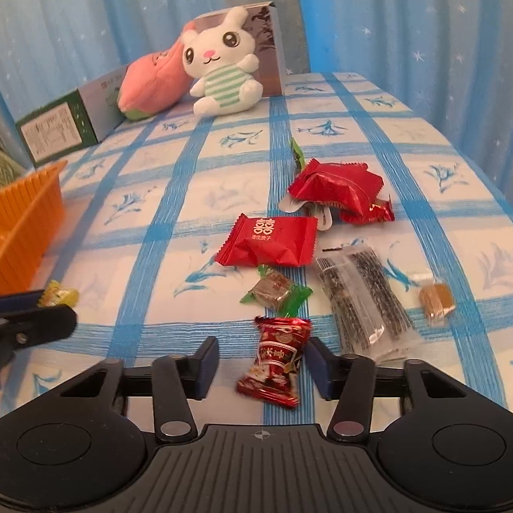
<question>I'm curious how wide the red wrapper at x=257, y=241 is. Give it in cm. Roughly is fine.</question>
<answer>3 cm</answer>
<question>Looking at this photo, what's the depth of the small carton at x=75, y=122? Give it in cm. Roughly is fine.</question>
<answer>43 cm</answer>
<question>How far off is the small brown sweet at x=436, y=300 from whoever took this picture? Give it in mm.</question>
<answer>165 mm</answer>
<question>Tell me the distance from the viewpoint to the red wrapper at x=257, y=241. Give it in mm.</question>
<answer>203 mm</answer>
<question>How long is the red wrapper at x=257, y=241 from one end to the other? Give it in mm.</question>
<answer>63 mm</answer>
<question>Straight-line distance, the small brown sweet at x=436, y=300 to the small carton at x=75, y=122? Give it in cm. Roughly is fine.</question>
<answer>63 cm</answer>
